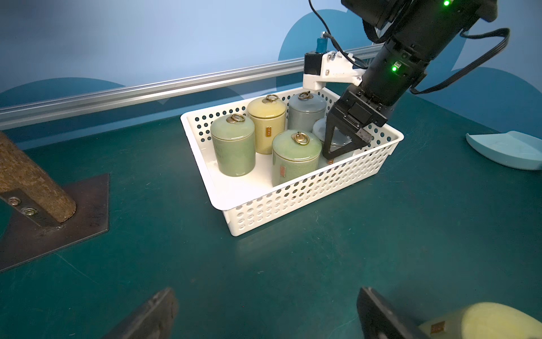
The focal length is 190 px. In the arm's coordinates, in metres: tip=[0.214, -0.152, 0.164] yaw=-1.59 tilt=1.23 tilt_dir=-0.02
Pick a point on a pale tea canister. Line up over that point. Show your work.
Pale tea canister: at (318, 128)
Going straight down, the gripper lands: below the picture
Error right in the picture ≈ 0.085 m
Error up in the picture ≈ 0.253 m
Picture right, in the arm's axes = (cos(yaw), sin(yaw)) = (cos(-1.59), sin(-1.59)) = (-0.019, -1.000)
Picture up, in the arm's axes = (-sin(yaw), cos(yaw)) = (1.000, -0.019)
Move = error right · picture right + error up · picture up = 0.085 · (-0.019, -1.000) + 0.253 · (1.000, -0.019) = (0.251, -0.090) m
Goal = tip + move = (0.214, -0.152) + (0.251, -0.090) = (0.465, -0.242) m
Distance to move = √(0.251² + (-0.090)²) = 0.267 m
Lined up already (within 0.02 m)? 0.267 ≥ 0.02, so no
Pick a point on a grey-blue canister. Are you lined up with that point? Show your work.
Grey-blue canister: at (306, 113)
Going straight down, the gripper lands: below the picture
Error right in the picture ≈ 0.077 m
Error up in the picture ≈ 0.326 m
Picture right, in the arm's axes = (cos(yaw), sin(yaw)) = (cos(-1.59), sin(-1.59)) = (-0.019, -1.000)
Picture up, in the arm's axes = (-sin(yaw), cos(yaw)) = (1.000, -0.019)
Move = error right · picture right + error up · picture up = 0.077 · (-0.019, -1.000) + 0.326 · (1.000, -0.019) = (0.325, -0.083) m
Goal = tip + move = (0.214, -0.152) + (0.325, -0.083) = (0.539, -0.235) m
Distance to move = √(0.325² + (-0.083)²) = 0.335 m
Lined up (within 0.02 m)? 0.335 ≥ 0.02, so no
